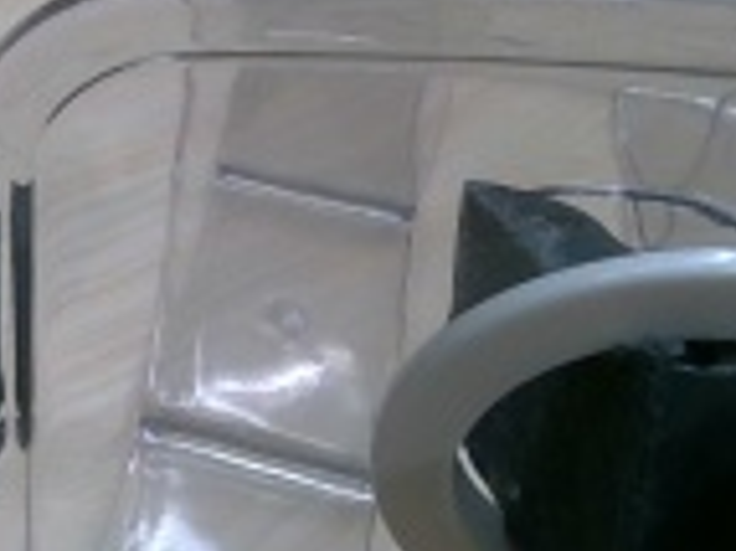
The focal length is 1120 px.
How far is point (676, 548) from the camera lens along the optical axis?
0.08 m

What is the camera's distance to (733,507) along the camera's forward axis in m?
0.08

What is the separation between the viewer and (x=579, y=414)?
3.30 inches

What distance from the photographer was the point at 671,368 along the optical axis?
7.5 cm

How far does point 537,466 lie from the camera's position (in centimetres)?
9.0
